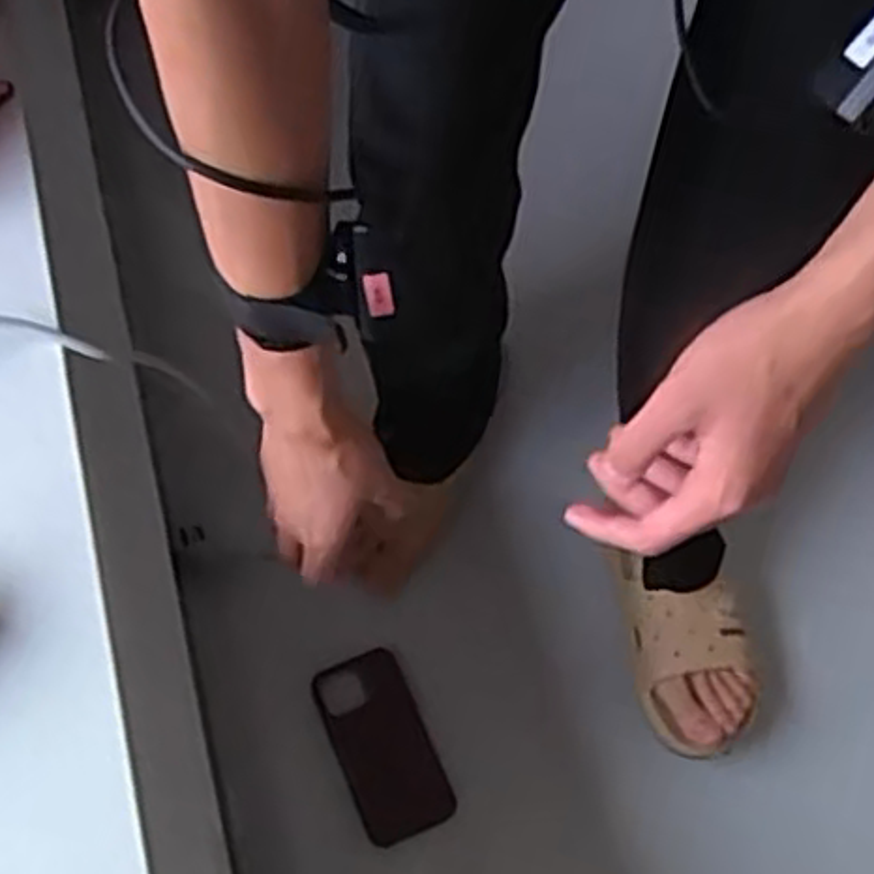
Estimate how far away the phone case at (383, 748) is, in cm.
101.4
